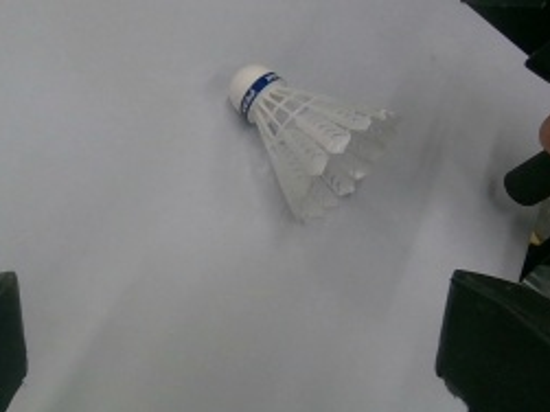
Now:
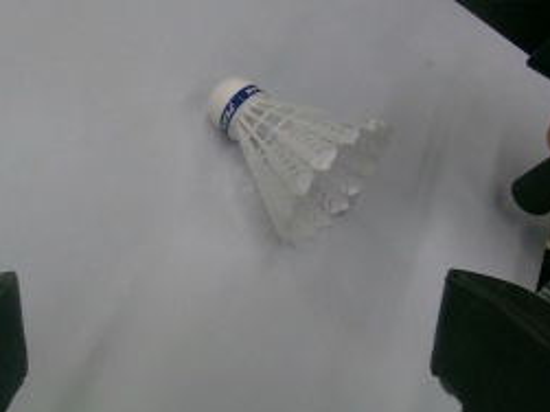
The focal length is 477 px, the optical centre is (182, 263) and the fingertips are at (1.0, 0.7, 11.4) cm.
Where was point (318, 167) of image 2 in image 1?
[333, 151]
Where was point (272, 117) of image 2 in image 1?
[291, 103]
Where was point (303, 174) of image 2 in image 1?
[319, 156]
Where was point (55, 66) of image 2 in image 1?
[86, 47]
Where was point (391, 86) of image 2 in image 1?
[397, 79]
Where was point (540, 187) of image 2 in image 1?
[530, 180]
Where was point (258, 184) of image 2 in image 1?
[274, 165]
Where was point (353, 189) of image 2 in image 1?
[360, 173]
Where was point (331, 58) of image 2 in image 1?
[343, 49]
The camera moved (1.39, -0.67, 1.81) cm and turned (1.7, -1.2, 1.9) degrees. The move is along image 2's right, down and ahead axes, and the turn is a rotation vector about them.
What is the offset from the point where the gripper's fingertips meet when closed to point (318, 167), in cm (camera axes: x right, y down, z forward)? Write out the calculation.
In image 1: (333, 151)
Lens distortion: small
With the camera's turn undone = (333, 151) rotated by (-1.7, 1.2, -1.9) degrees = (339, 160)
Disparity in x = 339 - 318 = 21 px
Pixels from centre = 339 - 182 = 157 px
Depth = (focal length * move right - pixels from centre * move ahead) / disparity = (477 * 1.39 - 157 * 1.81) / 21 = (663.03 - 284.17) / 21 = 378.86 / 21 = 18.0 cm
Right of the camera = (x - centre x) * depth / focal length = (318 - 182) * 18.0 / 477 = 5.1 cm
Down from the camera = (y - centre y) * depth / focal length = (167 - 263) * 18.0 / 477 = -3.6 cm
From the fingertips = (right, down, depth) - fingertips = (5.1, -3.6, 18.0) - (1.0, 0.7, 11.4) = (4.1, -4.3, 6.6) cm
If I closed now, would that point be between the fingertips? no
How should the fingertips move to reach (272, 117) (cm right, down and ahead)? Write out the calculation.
In image 1: (291, 103)
Lens distortion: small
With the camera's turn undone = (291, 103) rotated by (-1.7, 1.2, -1.9) degrees = (295, 114)
Disparity in x = 295 - 272 = 23 px
Pixels from centre = 295 - 182 = 113 px
Depth = (focal length * move right - pixels from centre * move ahead) / disparity = (477 * 1.39 - 113 * 1.81) / 23 = (663.03 - 204.53) / 23 = 458.5 / 23 = 19.9 cm
Right of the camera = (x - centre x) * depth / focal length = (272 - 182) * 19.9 / 477 = 3.8 cm
Down from the camera = (y - centre y) * depth / focal length = (117 - 263) * 19.9 / 477 = -6.1 cm
From the fingertips = (right, down, depth) - fingertips = (3.8, -6.1, 19.9) - (1.0, 0.7, 11.4) = (2.8, -6.8, 8.5) cm
If I closed now, would that point be between the fingertips? no
